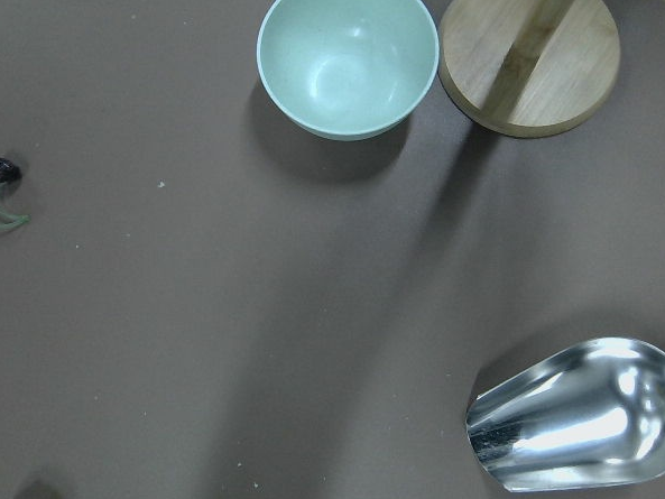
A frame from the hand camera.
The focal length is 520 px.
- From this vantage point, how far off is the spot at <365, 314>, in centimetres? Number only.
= 40.4
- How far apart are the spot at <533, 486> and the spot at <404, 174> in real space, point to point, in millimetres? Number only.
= 251
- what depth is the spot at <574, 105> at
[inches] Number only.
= 16.4
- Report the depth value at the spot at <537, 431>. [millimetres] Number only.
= 373
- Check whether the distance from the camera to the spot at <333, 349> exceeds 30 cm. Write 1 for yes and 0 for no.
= 1
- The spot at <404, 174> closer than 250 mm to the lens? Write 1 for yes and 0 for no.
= 0
